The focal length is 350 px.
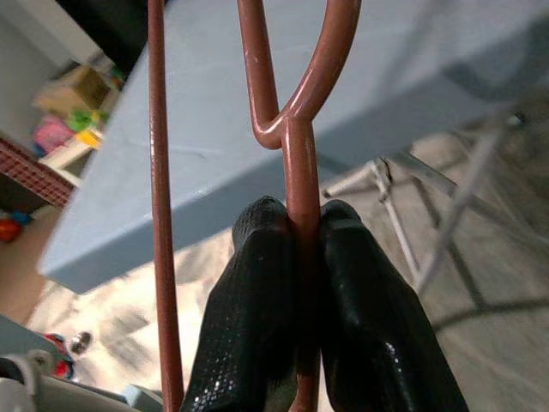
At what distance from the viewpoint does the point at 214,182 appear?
236 millimetres

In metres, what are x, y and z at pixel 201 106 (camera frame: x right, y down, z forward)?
(-0.069, -0.091, 0.336)

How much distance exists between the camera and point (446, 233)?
0.597m

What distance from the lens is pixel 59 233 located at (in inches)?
13.70

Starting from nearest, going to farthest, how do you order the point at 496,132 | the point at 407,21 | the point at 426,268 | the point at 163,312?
the point at 163,312 → the point at 407,21 → the point at 496,132 → the point at 426,268

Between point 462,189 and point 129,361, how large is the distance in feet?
4.074

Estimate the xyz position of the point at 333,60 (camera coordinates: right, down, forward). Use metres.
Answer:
(0.014, -0.032, 0.080)

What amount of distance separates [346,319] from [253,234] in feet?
0.082

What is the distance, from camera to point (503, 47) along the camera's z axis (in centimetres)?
15.6

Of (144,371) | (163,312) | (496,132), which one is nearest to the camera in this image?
(163,312)

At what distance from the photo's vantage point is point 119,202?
31.1 cm

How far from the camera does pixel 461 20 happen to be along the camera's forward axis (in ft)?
0.579

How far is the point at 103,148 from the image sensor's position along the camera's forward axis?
1.433 ft

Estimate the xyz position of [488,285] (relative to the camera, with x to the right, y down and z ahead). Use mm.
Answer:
(492, 191, 796)

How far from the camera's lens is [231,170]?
0.233 meters

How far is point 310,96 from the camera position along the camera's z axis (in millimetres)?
83

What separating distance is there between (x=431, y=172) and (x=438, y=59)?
39.9cm

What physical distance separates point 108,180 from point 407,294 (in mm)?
359

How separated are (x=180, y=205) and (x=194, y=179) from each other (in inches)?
0.85

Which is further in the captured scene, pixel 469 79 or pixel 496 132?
pixel 496 132

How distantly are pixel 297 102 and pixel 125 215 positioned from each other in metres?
0.241

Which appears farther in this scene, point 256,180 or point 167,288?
point 256,180

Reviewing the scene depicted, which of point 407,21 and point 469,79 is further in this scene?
point 407,21
